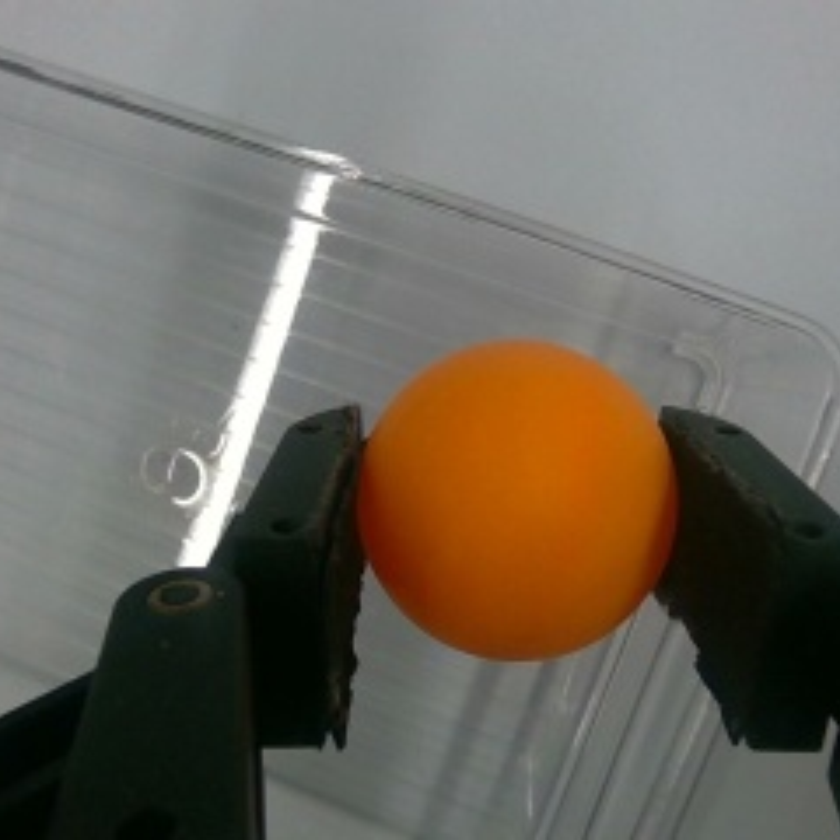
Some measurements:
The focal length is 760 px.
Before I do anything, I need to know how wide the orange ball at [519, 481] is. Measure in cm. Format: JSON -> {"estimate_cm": 3.4}
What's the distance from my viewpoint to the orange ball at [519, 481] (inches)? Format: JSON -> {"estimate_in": 3.0}
